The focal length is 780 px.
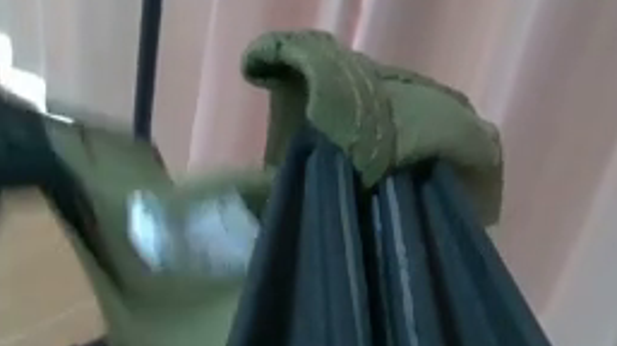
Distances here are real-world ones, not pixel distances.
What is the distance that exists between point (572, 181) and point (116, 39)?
0.690m

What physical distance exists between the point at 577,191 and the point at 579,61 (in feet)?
0.405

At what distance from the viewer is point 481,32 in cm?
73.7

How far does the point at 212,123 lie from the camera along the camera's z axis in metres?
1.022

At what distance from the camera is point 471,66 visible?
0.760 m

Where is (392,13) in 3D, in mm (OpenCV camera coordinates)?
(81, -155, 760)

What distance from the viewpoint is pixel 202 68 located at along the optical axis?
105.8 centimetres

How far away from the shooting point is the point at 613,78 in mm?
642

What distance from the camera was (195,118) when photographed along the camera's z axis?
1.099m

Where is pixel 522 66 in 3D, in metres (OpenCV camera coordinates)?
(0.198, -0.099, 0.725)

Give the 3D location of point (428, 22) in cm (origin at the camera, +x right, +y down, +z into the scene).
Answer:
(11.2, -14.0, 73.1)

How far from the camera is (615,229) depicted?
0.719m

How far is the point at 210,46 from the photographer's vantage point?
0.937 metres

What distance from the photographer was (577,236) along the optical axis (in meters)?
0.741
